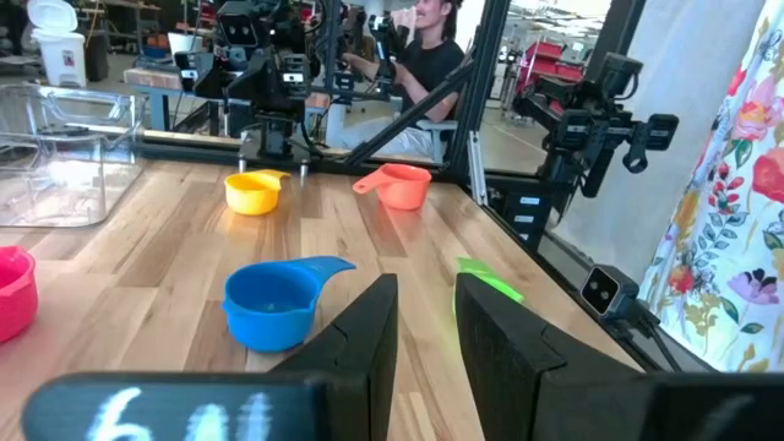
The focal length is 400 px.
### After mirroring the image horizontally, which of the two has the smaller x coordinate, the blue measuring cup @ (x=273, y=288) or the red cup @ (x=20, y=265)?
The blue measuring cup.

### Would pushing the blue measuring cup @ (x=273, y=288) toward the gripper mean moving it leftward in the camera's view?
No.

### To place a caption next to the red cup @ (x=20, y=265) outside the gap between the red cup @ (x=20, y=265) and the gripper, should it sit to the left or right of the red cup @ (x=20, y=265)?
Left.

